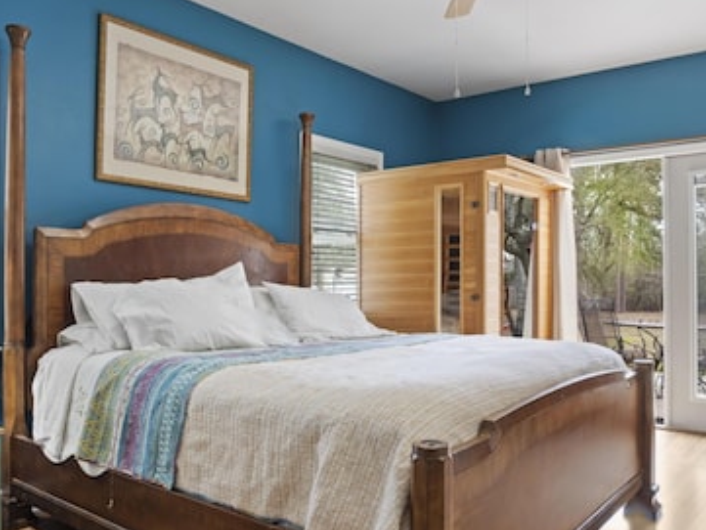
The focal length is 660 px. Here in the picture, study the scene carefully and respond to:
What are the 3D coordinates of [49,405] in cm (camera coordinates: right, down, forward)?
(-122, 57, 262)

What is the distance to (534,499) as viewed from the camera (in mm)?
2065

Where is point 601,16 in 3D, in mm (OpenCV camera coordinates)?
(1483, -1486, 4049)

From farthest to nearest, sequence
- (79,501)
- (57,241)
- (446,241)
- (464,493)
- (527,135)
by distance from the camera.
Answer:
(527,135) → (446,241) → (57,241) → (79,501) → (464,493)

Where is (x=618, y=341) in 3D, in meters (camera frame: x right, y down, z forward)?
(2.31, 0.67, 5.84)

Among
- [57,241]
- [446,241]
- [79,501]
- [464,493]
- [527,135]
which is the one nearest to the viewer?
[464,493]

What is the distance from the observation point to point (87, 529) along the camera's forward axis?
8.02 feet

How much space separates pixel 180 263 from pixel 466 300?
1914mm

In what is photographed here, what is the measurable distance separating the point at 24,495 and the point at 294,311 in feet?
5.04

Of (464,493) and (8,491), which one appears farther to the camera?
(8,491)

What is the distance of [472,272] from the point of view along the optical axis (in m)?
4.41

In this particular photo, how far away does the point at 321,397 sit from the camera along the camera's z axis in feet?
5.96

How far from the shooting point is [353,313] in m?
3.86

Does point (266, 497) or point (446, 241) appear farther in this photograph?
point (446, 241)

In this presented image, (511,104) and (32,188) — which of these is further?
(511,104)

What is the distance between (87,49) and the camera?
10.7ft

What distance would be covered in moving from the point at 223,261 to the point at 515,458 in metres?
2.26

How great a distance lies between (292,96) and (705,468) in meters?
3.39

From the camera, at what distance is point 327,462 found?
1.68m

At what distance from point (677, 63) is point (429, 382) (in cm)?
391

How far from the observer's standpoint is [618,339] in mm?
5841

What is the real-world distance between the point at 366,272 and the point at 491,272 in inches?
37.6

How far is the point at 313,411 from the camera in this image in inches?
70.0
